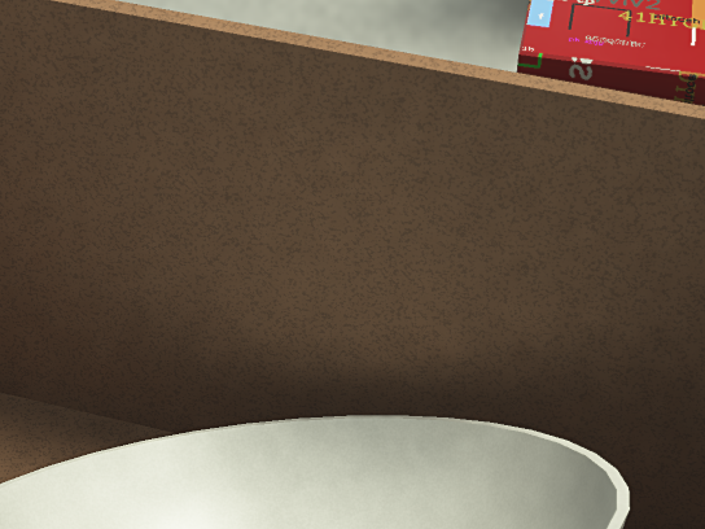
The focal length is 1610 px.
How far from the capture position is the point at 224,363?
1.726ft

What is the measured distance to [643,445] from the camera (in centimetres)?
49.7

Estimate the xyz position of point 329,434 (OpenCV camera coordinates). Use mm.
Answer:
(-7, 52, 496)

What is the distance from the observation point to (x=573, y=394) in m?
0.492

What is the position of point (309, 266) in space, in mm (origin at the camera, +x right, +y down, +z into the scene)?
(-13, 1, 488)

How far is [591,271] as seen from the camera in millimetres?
460

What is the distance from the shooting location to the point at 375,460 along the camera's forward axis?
1.608ft

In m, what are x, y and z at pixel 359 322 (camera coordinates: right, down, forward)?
(0.002, 0.018, 0.497)

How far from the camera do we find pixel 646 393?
1.586 ft

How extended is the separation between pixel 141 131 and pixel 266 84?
0.046m

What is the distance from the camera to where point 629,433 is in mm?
496

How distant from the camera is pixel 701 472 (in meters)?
0.498

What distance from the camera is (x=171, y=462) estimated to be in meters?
0.491
